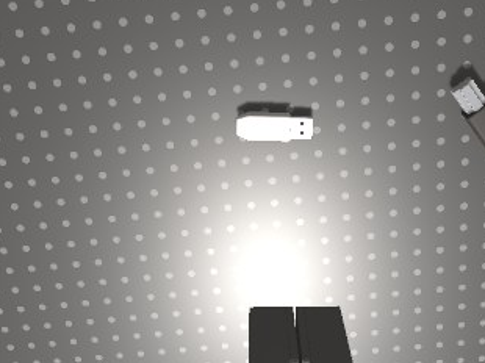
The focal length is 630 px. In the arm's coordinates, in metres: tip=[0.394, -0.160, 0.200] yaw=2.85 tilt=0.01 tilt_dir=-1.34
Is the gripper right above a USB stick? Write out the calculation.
USB stick: at (274, 127)
Where the gripper would land: (274, 123)
Offset right in the picture ≈ 0.001 m
Offset up in the picture ≈ -0.003 m
Picture right, in the arm's axes = (cos(yaw), sin(yaw)) = (cos(2.85), sin(2.85)) = (-0.958, 0.287)
Picture up, in the arm's axes = (-sin(yaw), cos(yaw)) = (-0.287, -0.958)
Move = offset right * picture right + offset up * picture up = 0.001 * (-0.958, 0.287) + (-0.003) * (-0.287, -0.958) = (0.000, 0.003) m
Goal = tip + move = (0.394, -0.160) + (0.000, 0.003) = (0.394, -0.157) m
Distance to move = sqrt(0.000^2 + 0.003^2) = 0.003 m
Lined up (within 0.02 m)? 0.003 < 0.02, so yes
